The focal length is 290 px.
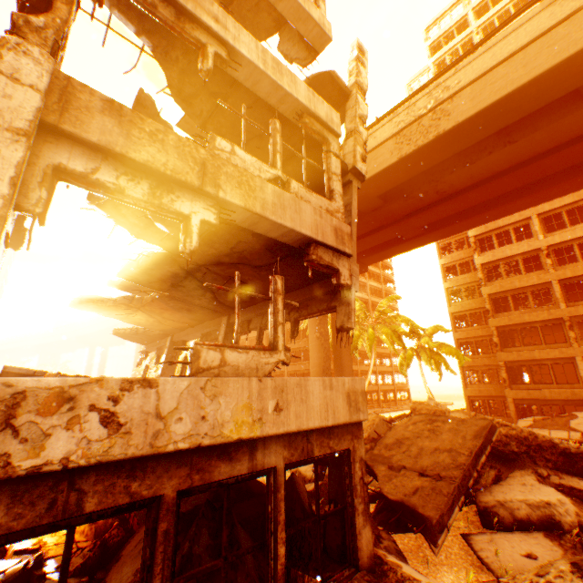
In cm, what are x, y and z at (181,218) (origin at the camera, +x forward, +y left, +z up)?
(364, 137, 92)

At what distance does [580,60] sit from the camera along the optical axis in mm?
11336

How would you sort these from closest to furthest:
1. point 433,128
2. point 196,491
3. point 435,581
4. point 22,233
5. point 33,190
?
1. point 33,190
2. point 196,491
3. point 435,581
4. point 22,233
5. point 433,128

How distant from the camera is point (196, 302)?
356 inches

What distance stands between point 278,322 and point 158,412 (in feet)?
6.31

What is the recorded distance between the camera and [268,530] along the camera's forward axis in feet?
11.4

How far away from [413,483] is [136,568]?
5.23 meters

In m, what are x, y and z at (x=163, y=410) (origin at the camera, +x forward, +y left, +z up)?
(2.84, 1.25, -1.16)

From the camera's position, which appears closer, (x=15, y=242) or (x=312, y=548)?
(x=312, y=548)

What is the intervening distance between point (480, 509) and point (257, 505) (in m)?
4.91

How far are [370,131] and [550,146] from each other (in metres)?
9.46

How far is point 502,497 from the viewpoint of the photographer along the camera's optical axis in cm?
629

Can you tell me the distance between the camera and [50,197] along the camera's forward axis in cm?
277

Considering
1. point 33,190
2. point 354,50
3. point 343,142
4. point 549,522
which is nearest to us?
point 33,190

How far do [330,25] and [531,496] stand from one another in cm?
1220

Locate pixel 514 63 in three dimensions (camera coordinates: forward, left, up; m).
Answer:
(12.44, -9.50, 9.74)

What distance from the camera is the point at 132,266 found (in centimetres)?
728

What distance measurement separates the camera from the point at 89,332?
63.5 metres

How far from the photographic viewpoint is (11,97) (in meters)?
2.56

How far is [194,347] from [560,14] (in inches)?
715

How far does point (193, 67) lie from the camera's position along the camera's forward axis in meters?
5.37

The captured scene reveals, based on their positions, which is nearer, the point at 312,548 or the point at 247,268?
the point at 312,548

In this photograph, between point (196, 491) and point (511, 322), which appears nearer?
point (196, 491)
